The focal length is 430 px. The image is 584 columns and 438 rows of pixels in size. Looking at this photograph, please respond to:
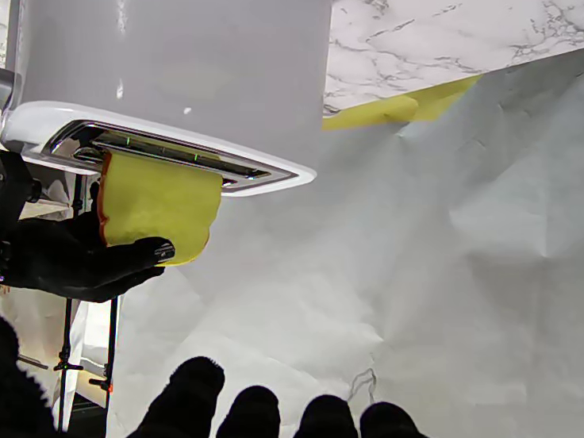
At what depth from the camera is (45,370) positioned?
1.53 m

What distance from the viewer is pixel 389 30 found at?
1.447 feet

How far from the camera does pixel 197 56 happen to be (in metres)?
0.25

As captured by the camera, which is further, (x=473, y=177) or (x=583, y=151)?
(x=473, y=177)

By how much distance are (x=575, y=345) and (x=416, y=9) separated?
52.6 centimetres

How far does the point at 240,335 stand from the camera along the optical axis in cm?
94.5

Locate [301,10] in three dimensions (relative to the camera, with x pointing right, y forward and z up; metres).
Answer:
(0.005, 0.317, 0.148)

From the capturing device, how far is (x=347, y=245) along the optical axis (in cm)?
89.3

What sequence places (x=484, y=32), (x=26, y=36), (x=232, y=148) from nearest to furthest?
(x=26, y=36) < (x=232, y=148) < (x=484, y=32)

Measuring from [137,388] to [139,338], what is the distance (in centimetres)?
12.4

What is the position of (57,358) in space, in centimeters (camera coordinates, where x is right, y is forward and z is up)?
(-88.1, 151.0, -52.5)

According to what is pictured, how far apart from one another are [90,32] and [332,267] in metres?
0.73

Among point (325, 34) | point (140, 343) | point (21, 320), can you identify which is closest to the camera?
point (325, 34)

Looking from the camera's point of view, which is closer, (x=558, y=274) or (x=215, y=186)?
(x=215, y=186)

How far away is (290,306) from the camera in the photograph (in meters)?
0.92

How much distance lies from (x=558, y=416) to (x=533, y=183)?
1.165ft

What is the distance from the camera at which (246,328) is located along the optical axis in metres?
0.94

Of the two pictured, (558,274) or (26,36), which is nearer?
(26,36)

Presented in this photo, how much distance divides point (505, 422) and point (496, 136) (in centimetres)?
47.4

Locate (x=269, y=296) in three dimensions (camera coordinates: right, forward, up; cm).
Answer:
(-5.1, 92.9, -16.6)

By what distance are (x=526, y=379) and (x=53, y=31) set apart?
2.410ft

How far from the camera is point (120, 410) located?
106.6cm

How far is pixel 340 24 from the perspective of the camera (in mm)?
430
